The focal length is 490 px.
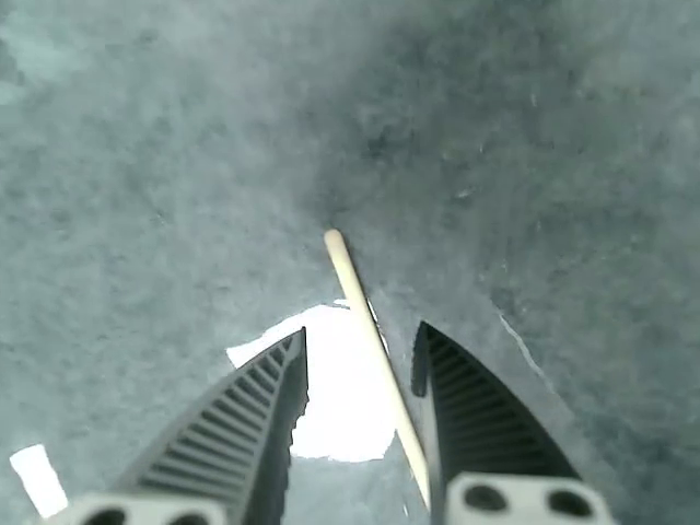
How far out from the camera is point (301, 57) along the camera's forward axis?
152 millimetres

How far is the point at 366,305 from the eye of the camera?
167 millimetres

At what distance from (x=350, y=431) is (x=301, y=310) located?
4.8 cm

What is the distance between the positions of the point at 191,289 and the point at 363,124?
0.263 feet

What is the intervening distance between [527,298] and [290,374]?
3.53 inches

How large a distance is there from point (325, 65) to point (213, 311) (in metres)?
0.09

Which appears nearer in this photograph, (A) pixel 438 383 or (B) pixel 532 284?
(A) pixel 438 383

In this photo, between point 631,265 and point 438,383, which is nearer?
point 438,383

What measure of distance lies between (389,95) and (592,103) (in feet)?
0.20

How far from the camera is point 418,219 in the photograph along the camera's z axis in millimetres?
160

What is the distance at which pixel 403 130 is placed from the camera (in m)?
0.15

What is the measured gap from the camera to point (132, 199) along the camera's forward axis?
165mm

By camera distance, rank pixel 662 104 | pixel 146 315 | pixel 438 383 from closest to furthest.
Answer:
pixel 438 383 < pixel 662 104 < pixel 146 315

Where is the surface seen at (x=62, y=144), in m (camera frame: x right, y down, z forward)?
(-0.093, -0.039, 0.163)

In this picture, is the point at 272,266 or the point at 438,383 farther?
the point at 272,266

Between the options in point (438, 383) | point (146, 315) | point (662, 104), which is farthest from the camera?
point (146, 315)

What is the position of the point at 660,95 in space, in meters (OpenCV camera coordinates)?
(0.093, -0.050, 0.147)

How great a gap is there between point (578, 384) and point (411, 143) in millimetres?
98

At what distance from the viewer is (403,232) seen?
161 mm

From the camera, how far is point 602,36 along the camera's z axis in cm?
14.5

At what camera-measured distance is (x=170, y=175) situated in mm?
162

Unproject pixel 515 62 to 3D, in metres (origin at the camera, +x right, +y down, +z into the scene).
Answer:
(0.050, -0.060, 0.148)

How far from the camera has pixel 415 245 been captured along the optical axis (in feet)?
0.53
